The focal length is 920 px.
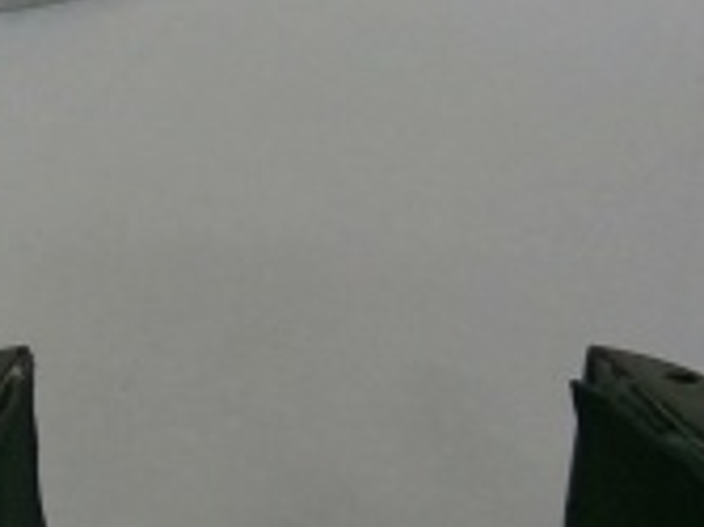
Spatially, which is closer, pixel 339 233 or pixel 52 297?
pixel 52 297

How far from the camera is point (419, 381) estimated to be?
0.550 feet

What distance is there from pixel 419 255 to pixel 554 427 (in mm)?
44

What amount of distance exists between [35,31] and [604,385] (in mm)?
176

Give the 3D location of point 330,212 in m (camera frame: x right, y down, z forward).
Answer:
(-0.005, -0.010, 0.193)

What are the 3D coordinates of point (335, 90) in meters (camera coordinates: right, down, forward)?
(-0.005, -0.040, 0.219)

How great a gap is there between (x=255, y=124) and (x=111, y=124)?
32 mm

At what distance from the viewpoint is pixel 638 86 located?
9.17 inches

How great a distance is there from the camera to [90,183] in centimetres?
19.0

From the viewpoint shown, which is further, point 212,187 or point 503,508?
point 212,187

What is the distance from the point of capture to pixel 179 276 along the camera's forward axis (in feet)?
0.579

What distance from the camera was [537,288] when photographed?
186 mm

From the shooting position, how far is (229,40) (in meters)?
0.227

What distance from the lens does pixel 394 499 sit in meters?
0.151

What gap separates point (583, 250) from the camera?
19.5cm

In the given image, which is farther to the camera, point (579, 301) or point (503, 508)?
point (579, 301)

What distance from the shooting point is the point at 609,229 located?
0.200 metres

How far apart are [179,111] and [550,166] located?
3.25 inches

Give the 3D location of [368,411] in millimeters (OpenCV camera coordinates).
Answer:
(3, 26, 162)

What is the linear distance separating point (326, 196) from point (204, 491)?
0.073 meters

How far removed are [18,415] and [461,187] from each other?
0.437ft
